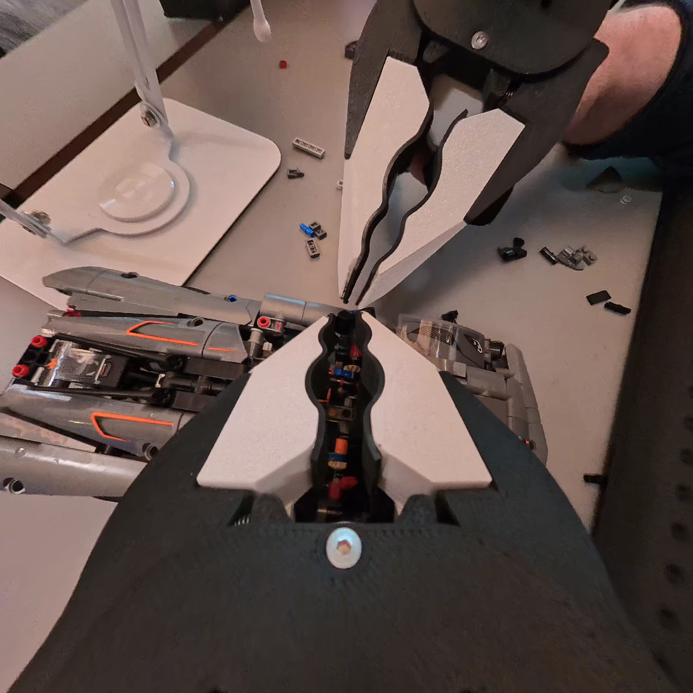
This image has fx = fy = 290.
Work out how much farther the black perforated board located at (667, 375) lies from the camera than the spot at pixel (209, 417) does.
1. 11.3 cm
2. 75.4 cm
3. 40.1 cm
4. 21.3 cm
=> 1
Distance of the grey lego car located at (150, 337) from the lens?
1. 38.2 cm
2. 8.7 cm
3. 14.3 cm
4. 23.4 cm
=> 3
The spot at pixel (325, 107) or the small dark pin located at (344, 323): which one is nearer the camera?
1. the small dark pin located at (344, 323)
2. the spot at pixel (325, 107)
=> 1
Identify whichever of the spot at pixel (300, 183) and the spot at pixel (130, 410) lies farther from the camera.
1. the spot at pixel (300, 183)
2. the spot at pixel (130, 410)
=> 1
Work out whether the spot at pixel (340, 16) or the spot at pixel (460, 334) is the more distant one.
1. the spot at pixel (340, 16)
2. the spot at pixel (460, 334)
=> 1
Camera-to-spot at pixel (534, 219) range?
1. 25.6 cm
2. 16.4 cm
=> 1
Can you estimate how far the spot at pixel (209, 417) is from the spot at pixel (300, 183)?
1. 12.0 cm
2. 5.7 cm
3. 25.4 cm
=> 3
